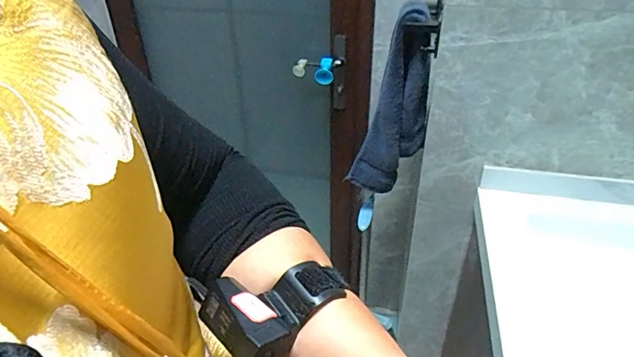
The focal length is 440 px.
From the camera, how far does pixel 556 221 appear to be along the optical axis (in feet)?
2.750

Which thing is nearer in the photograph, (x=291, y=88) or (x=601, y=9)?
(x=601, y=9)

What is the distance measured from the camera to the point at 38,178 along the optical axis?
17.3 centimetres

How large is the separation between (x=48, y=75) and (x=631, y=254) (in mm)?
917

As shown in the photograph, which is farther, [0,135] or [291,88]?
[291,88]

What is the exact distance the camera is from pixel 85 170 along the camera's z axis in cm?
18.2

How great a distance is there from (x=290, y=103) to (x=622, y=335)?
0.900 meters

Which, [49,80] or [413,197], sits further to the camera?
[413,197]

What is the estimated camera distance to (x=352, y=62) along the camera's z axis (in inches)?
43.02

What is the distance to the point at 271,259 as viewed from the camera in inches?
12.43

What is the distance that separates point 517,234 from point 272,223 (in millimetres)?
680

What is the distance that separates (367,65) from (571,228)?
0.596m

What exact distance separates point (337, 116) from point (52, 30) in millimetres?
1021

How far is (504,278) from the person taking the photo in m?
0.871

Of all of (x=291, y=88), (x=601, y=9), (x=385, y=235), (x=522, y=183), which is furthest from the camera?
(x=385, y=235)

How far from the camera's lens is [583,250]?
815 millimetres

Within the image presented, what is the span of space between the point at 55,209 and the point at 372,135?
0.784 m

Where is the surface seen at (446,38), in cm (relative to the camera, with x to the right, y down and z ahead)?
(21.4, -23.2, 72.9)

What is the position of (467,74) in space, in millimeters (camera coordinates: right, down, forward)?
(259, -179, 760)

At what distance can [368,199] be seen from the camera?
3.493 ft

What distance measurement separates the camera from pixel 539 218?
0.848 m

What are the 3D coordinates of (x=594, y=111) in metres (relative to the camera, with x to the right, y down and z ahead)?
(0.475, -0.114, 0.752)

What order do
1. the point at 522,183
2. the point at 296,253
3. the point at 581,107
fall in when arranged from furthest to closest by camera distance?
the point at 522,183, the point at 581,107, the point at 296,253
